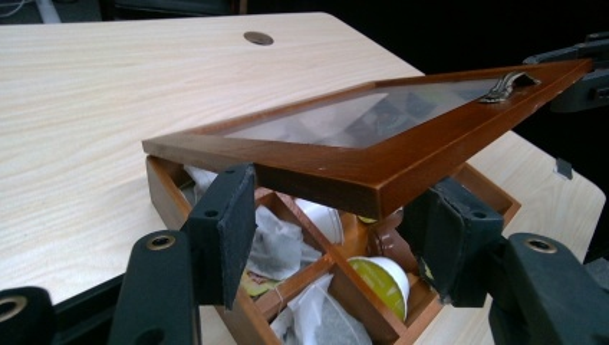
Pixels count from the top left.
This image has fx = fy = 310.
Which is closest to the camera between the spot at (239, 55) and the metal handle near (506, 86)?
The metal handle near (506, 86).
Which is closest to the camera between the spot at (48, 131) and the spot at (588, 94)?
The spot at (588, 94).
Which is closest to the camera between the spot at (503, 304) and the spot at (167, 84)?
The spot at (503, 304).
